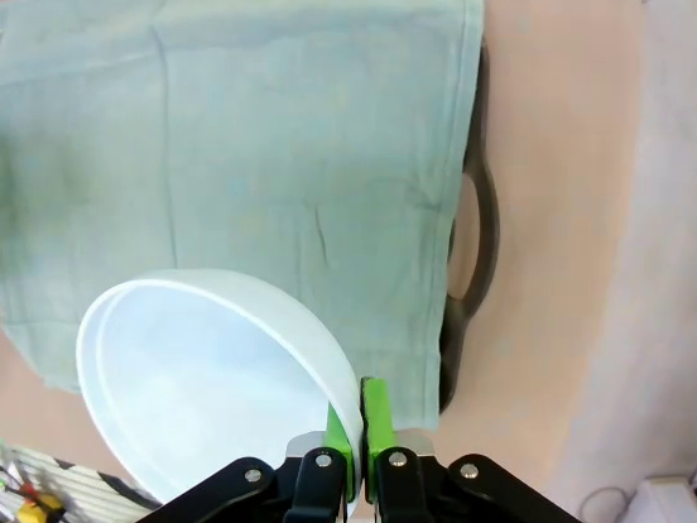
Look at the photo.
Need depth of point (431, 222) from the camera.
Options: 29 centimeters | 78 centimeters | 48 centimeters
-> 29 centimeters
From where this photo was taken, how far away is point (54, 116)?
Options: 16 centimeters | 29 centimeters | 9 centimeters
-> 29 centimeters
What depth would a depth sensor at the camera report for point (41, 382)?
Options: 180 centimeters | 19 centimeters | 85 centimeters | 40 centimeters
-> 40 centimeters
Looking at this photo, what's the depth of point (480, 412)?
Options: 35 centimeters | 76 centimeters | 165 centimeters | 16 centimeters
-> 35 centimeters
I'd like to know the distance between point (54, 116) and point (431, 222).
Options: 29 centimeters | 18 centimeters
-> 29 centimeters
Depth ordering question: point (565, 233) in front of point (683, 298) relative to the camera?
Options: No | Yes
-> Yes
